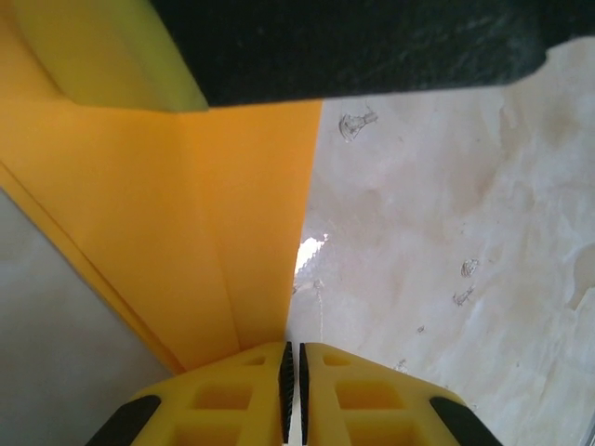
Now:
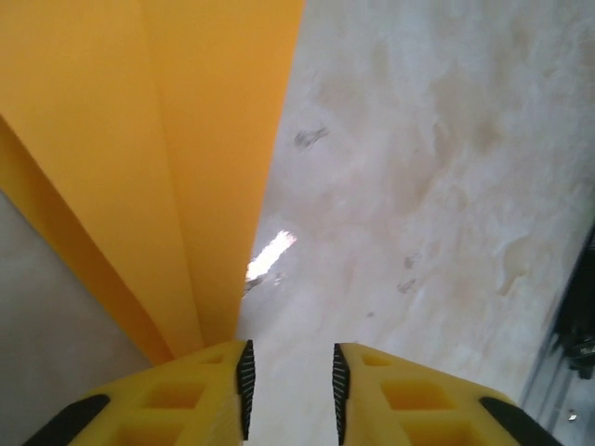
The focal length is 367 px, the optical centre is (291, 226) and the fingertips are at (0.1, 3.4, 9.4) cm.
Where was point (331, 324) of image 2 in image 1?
[376, 340]
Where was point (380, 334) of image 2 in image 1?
[431, 351]
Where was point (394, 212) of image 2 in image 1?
[450, 211]
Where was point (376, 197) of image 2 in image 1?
[430, 194]
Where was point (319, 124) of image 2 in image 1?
[366, 109]
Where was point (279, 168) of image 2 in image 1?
[318, 159]
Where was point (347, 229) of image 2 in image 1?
[395, 231]
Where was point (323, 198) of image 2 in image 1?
[368, 195]
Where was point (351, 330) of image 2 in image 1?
[398, 346]
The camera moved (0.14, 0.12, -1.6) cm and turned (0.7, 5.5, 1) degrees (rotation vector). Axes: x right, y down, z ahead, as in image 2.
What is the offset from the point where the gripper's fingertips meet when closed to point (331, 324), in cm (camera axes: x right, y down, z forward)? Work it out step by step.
Same point in image 1: (376, 340)
Lens distortion: small
With the camera's turn undone = (376, 340) rotated by (-0.7, -5.5, -1) degrees = (342, 342)
Shift in y = 342 - 324 = 18 px
Pixels from centre = 342 - 226 = 116 px
Depth = (focal length * move down - pixels from centre * move ahead) / shift = (367 * 0.12 - 116 * (-1.6)) / 18 = (44.04 - (-185.6)) / 18 = 229.64 / 18 = 12.8 cm
Right of the camera = (x - centre x) * depth / focal length = (331 - 291) * 12.8 / 367 = 1.4 cm
Down from the camera = (y - centre y) * depth / focal length = (324 - 226) * 12.8 / 367 = 3.4 cm
From the fingertips = (right, down, depth) - fingertips = (1.4, 3.4, 12.8) - (0.1, 3.4, 9.4) = (1.3, 0.0, 3.4) cm
Is that point where the fingertips would close? no
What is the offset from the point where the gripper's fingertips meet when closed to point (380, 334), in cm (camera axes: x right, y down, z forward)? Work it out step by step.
Same point in image 1: (431, 351)
Lens distortion: small
With the camera's turn undone = (431, 351) rotated by (-0.7, -5.5, -1) degrees = (395, 350)
Shift in y = 350 - 334 = 16 px
Pixels from centre = 350 - 226 = 124 px
Depth = (focal length * move down - pixels from centre * move ahead) / shift = (367 * 0.12 - 124 * (-1.6)) / 16 = (44.04 - (-198.4)) / 16 = 242.44 / 16 = 15.2 cm
Right of the camera = (x - centre x) * depth / focal length = (380 - 291) * 15.2 / 367 = 3.7 cm
Down from the camera = (y - centre y) * depth / focal length = (334 - 226) * 15.2 / 367 = 4.5 cm
From the fingertips = (right, down, depth) - fingertips = (3.7, 4.5, 15.2) - (0.1, 3.4, 9.4) = (3.6, 1.1, 5.8) cm
Is that point where the fingertips would close? no
